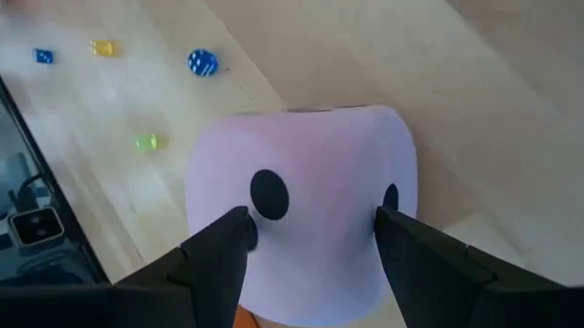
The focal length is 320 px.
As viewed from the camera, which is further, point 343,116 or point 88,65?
point 88,65

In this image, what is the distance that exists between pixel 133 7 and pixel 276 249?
0.25 metres

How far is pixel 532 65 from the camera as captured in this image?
4.97 inches

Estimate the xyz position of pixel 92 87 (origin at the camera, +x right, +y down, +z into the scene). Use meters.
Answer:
(-0.199, -0.076, 0.310)

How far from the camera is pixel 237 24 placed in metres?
0.20

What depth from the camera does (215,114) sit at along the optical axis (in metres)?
0.23

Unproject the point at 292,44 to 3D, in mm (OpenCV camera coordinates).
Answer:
(0, -69, 183)

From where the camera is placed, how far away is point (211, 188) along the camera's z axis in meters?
0.13

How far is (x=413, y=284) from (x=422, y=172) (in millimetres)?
84

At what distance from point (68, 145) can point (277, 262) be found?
362 mm

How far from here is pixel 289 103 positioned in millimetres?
191

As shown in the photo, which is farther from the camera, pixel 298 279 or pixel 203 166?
pixel 203 166

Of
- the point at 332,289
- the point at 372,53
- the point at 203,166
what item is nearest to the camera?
the point at 332,289

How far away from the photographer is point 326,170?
0.10 m

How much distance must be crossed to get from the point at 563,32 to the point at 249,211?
0.444 feet

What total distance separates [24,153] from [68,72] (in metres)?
0.18

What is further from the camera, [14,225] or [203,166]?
[14,225]

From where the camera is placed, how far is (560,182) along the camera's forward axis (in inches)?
5.04

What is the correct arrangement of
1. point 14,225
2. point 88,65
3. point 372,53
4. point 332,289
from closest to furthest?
1. point 332,289
2. point 372,53
3. point 88,65
4. point 14,225

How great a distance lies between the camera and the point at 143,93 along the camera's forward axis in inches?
10.54

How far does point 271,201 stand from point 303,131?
27 millimetres

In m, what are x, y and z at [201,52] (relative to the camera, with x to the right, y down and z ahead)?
(-0.060, -0.074, 0.210)

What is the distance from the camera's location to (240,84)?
209mm
